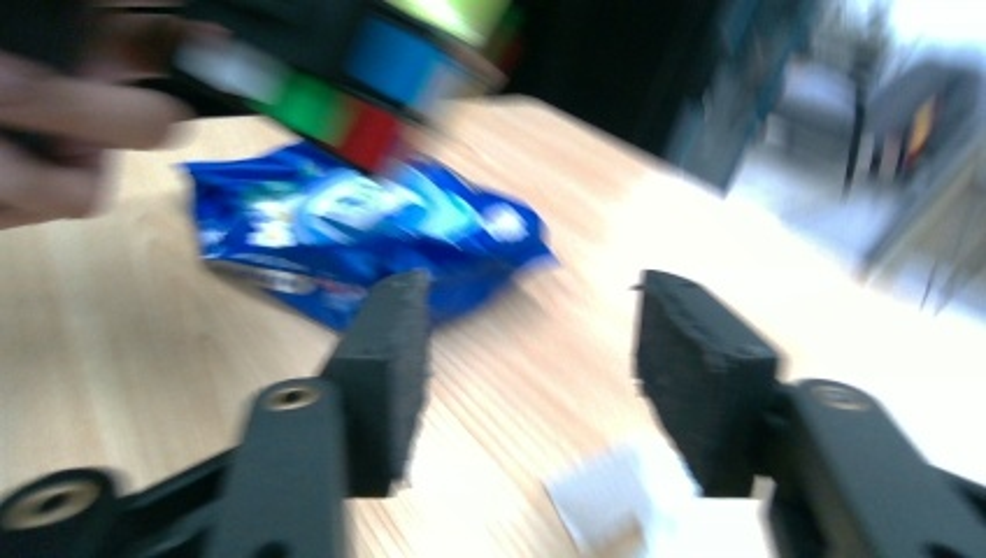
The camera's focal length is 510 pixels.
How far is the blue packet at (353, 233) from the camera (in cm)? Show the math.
Actual size ≈ 18.8 cm
Edges: (201, 244), (540, 220)
Apparent size = √((540 - 201)² + (244 - 220)²) = 340 px
Depth = focal length · actual size / apparent size = 510 · 18.8 / 340 = 28.2 cm
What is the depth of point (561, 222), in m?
0.397
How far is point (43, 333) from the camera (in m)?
0.219
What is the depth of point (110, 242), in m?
0.275
